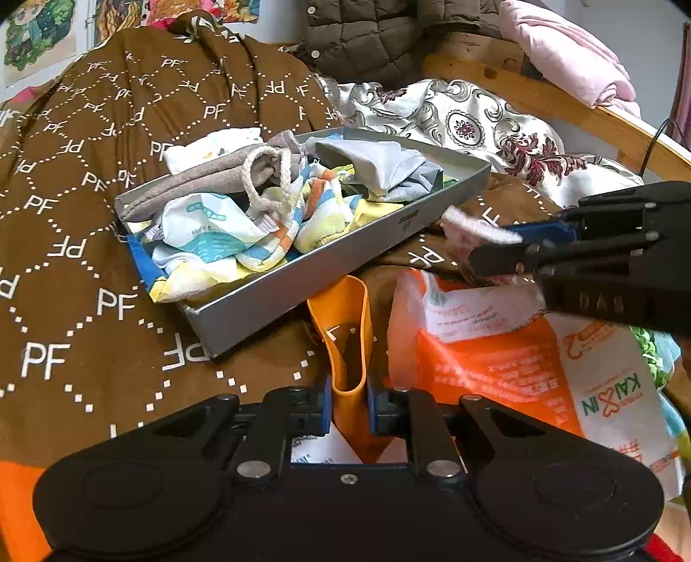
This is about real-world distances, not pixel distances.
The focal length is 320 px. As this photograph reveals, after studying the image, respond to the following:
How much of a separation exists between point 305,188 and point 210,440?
0.630ft

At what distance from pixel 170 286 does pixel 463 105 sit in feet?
1.880

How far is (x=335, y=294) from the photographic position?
223 millimetres

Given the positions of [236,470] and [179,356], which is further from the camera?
[179,356]

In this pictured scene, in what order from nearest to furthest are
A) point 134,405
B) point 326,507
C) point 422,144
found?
point 326,507
point 134,405
point 422,144

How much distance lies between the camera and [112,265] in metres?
0.207

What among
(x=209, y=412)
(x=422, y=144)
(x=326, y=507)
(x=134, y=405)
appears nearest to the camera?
(x=326, y=507)

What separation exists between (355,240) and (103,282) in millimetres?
192

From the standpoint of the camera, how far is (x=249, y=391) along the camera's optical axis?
18.2cm

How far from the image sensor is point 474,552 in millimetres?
37

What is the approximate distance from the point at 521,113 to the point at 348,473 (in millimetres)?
640

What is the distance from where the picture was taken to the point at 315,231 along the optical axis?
21.0cm

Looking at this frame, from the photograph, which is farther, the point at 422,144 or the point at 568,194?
the point at 422,144

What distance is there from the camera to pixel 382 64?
596 millimetres

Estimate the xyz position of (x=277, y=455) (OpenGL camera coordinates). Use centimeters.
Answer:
(-1.6, -3.4, -6.4)

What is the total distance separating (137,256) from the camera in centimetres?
17.6

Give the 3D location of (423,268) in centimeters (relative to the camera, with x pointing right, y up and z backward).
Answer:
(5.9, 2.5, -25.9)

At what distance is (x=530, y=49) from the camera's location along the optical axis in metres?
0.375

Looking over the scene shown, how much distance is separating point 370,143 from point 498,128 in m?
0.354

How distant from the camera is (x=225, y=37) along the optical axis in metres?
0.432

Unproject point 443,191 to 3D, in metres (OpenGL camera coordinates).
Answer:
(0.084, 0.097, -0.273)

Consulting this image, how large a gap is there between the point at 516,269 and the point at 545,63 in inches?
20.18

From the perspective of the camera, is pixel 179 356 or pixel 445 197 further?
pixel 445 197
